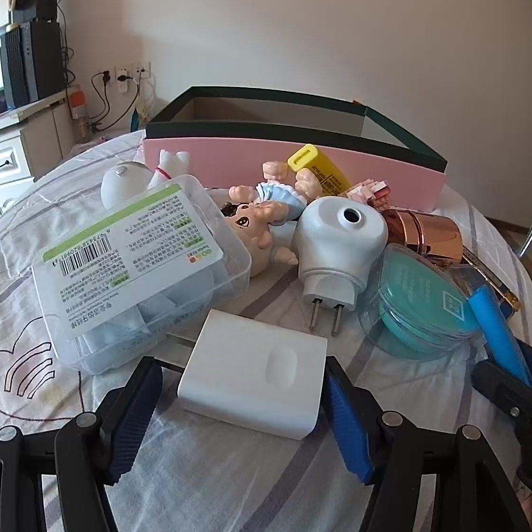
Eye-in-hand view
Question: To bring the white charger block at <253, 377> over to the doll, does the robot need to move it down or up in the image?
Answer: up

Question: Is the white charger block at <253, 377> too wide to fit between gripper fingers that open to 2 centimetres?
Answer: Yes

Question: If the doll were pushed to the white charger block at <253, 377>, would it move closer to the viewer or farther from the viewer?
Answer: closer

